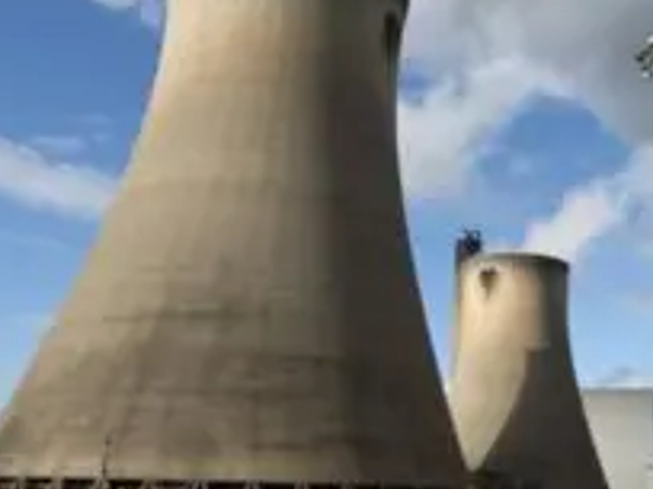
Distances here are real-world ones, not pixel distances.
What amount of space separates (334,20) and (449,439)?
690 inches

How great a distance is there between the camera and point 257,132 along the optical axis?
42402mm

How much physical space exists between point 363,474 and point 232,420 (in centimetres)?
511

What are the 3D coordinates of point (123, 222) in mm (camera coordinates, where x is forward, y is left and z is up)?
(43185, 7444, 843)

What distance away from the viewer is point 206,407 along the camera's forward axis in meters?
39.2

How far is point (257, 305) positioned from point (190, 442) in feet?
17.3

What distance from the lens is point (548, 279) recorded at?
74254mm

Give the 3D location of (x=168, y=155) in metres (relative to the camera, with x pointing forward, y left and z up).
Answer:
(43.29, 5.84, 3.39)

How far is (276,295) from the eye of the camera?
40717mm

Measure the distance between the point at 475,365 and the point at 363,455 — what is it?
36.8 m

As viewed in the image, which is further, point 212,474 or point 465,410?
point 465,410

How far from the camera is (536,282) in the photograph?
73.9 meters

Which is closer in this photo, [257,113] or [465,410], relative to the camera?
[257,113]

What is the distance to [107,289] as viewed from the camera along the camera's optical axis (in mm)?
42159

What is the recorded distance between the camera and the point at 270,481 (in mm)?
38894

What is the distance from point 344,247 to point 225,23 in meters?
10.1

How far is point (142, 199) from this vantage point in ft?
141

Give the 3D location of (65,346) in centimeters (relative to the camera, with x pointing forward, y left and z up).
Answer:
(4248, 934, -374)

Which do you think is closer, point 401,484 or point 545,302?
point 401,484

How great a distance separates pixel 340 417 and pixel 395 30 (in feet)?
61.8

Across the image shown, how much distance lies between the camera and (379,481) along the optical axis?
132 ft
